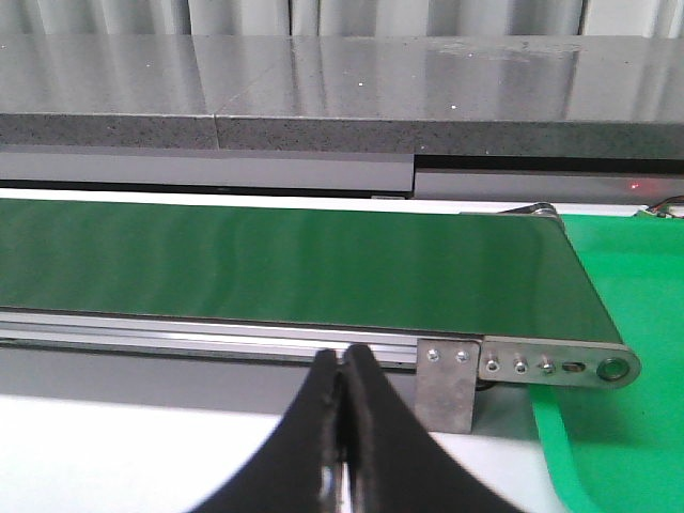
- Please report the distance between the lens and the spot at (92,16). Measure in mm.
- Depth: 1158mm.
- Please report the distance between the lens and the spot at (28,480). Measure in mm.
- Depth: 293mm.
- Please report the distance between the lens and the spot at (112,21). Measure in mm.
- Depth: 1144mm.
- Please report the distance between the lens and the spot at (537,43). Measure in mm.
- Depth: 974mm.
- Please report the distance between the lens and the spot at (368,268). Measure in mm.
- Depth: 349mm.
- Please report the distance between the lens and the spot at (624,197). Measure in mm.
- Depth: 590mm.
